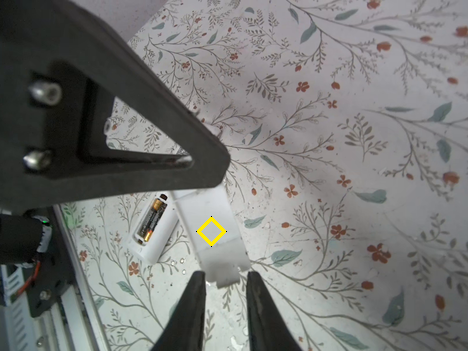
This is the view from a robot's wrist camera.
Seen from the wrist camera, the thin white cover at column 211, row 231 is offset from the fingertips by 0.2 inches to the left.
